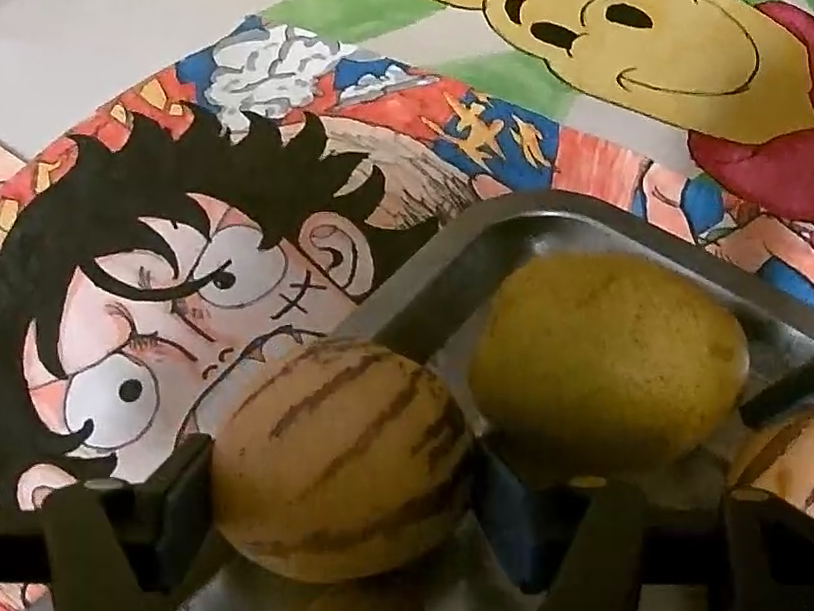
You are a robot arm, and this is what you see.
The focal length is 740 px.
Reading the photo row by row from the bottom, which of the big yellow fruit near [607, 364] or the brown oval fruit near [340, 473] would you reach first?
Answer: the brown oval fruit
If a person described the brown oval fruit near [340, 473] as being to the left of the big yellow fruit near [607, 364] here, did they make an error?
Answer: no
If the image is revealed gradually from the bottom up, which of the brown oval fruit near [340, 473] or the big yellow fruit near [607, 364] appears first?
Answer: the brown oval fruit
From the camera's angle, does the brown oval fruit near [340, 473] head right if it's pushed at the big yellow fruit near [607, 364]?
Answer: yes
